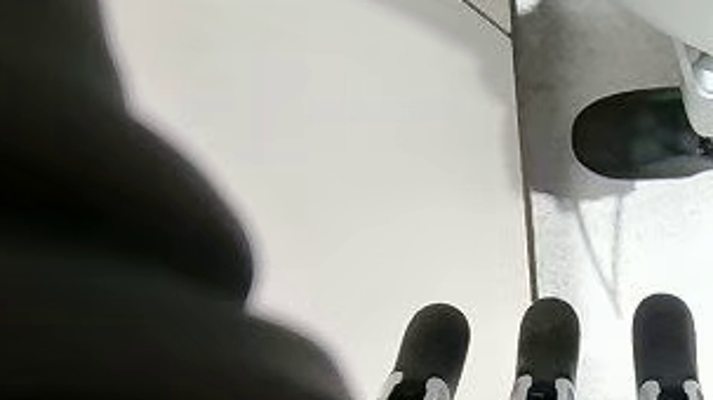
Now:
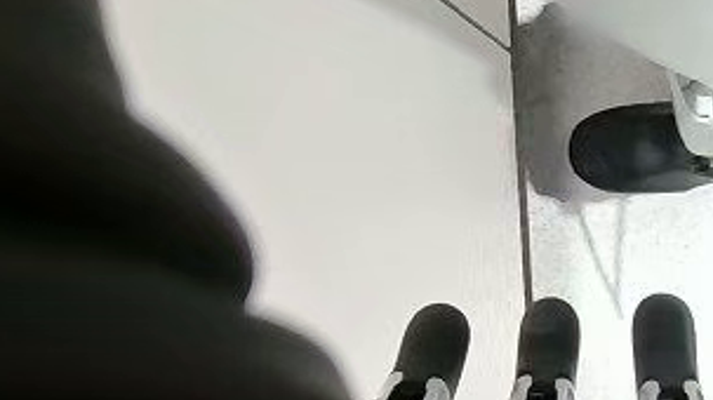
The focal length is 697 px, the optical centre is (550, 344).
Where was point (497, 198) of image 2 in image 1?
[498, 195]
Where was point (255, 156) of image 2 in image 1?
[262, 145]
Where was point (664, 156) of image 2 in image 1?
[668, 143]
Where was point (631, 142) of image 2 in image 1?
[634, 130]
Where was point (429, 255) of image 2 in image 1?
[436, 244]
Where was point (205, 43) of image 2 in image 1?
[210, 32]
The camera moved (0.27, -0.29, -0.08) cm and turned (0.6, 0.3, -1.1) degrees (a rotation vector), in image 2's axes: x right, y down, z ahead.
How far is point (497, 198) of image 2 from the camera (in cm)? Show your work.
In image 1: (498, 195)
Lens distortion: small
With the camera's turn undone = (498, 195) rotated by (-0.6, -0.3, 1.1) degrees = (497, 202)
Parallax in y = 202 - 198 = 4 px, too small to triangulate
Estimated depth ~ 45.9 cm
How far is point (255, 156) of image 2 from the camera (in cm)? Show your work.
In image 1: (262, 145)
Lens distortion: small
With the camera's turn undone = (262, 145) rotated by (-0.6, -0.3, 1.1) degrees = (262, 147)
Parallax in y = 147 - 156 = -9 px, too small to triangulate
Estimated depth ~ 24.1 cm
